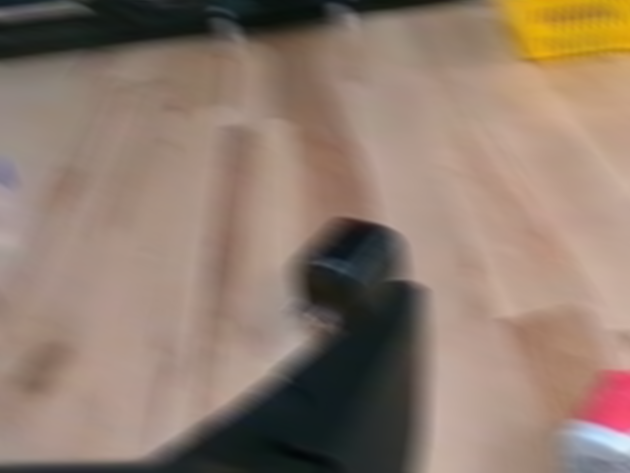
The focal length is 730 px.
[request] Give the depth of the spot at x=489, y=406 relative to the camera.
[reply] 279 millimeters.
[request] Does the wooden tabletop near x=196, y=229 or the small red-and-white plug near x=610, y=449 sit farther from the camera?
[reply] The wooden tabletop.
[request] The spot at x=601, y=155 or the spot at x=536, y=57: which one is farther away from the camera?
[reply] The spot at x=536, y=57.
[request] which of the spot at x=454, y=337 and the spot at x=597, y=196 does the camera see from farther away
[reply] The spot at x=597, y=196.
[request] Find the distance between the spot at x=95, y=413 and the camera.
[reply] 324 millimeters.
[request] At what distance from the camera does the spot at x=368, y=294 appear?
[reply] 323 millimeters.
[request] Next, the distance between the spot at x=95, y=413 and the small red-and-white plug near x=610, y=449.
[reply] 208 millimeters.
